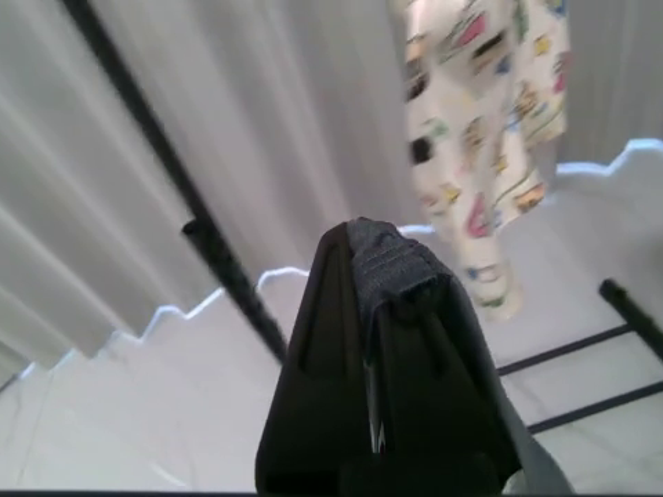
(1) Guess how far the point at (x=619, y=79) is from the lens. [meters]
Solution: 1.21 meters from the camera.
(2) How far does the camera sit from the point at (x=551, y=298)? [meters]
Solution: 1.14 meters.
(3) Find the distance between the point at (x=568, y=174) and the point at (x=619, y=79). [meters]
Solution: 0.29 meters or so.
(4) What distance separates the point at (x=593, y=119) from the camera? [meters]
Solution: I'd say 1.28 meters.
